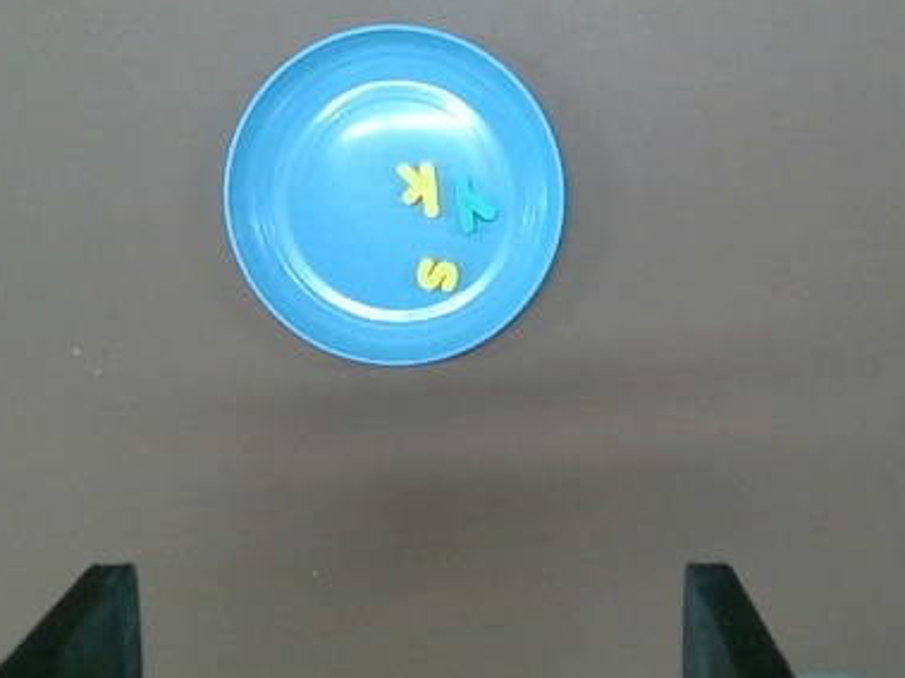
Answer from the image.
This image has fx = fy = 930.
Prompt: Identify whether the blue plate near (395, 163) is left or right of the gripper in the image.
Response: Left.

Prompt: if the hand moves 28 cm straight ahead, does it still fall short of the blue plate near (395, 163)
Answer yes or no.
Response: Yes.

